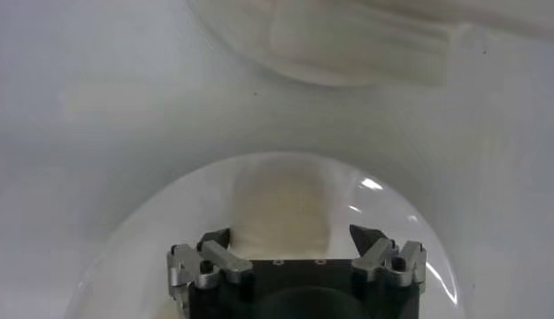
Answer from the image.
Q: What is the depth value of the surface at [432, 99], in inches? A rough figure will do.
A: Its depth is about 11 in.
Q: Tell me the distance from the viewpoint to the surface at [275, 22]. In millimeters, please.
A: 258 mm, roughly.
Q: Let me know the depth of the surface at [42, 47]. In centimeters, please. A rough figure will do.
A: 23 cm.
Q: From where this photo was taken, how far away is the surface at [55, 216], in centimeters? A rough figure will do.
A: Maybe 22 cm.
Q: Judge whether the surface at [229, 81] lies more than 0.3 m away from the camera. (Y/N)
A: N.
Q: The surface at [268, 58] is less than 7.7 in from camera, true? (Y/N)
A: N.
